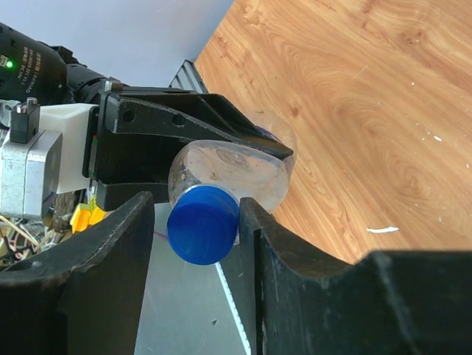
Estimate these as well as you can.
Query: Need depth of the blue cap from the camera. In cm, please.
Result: ~13.8 centimetres.
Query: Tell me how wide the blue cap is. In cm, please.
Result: ~2.8 centimetres.
